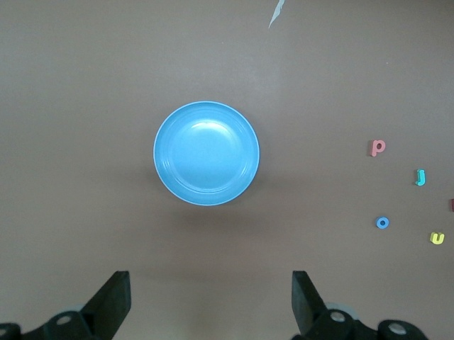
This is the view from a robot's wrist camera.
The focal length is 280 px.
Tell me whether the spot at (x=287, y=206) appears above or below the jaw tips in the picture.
Above.
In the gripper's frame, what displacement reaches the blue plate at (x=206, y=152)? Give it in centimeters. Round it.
Left 4 cm, up 7 cm and forward 38 cm.
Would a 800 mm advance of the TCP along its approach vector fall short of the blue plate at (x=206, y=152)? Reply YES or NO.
NO.
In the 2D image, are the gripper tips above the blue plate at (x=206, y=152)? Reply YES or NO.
NO.
